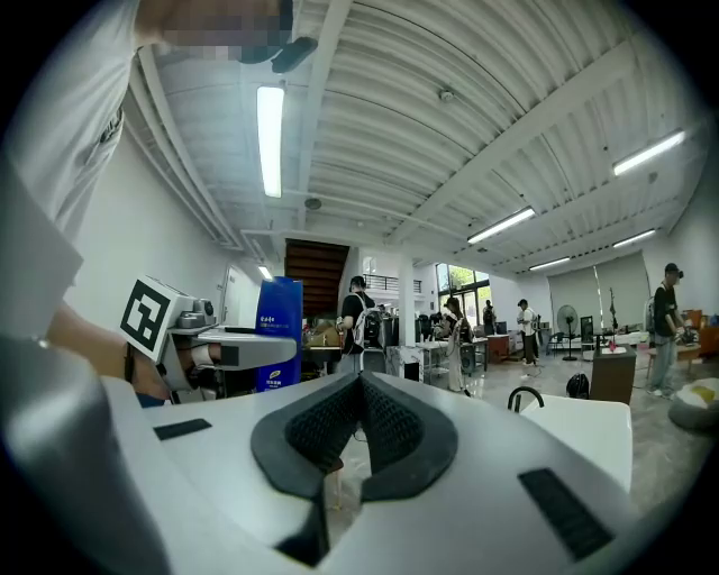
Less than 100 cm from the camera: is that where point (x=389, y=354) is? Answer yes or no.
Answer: no
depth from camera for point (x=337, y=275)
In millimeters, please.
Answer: about 3718 mm
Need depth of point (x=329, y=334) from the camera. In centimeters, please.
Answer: about 259.9 cm
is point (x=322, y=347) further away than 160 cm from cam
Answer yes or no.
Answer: yes
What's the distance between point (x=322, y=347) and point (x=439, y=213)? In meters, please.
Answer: about 2.722 m
